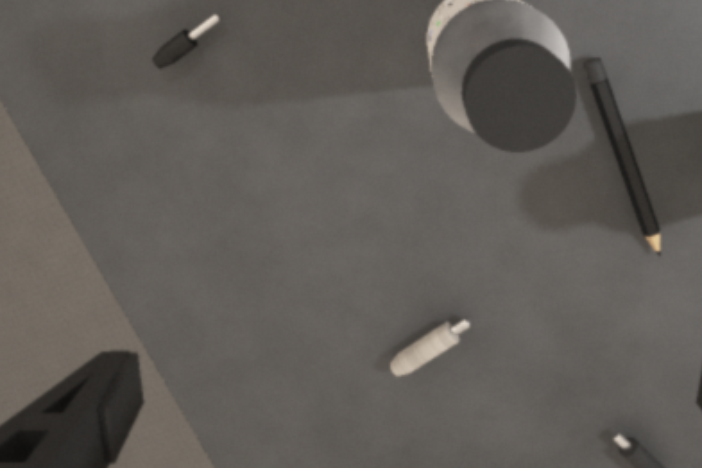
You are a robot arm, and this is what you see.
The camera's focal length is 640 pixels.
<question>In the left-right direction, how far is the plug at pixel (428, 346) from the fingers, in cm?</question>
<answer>2.5 centimeters right</answer>
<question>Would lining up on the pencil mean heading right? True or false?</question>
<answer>true</answer>
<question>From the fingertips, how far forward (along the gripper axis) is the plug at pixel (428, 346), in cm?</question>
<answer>20.0 centimeters</answer>
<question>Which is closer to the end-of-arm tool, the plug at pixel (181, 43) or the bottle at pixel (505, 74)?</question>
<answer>the bottle</answer>
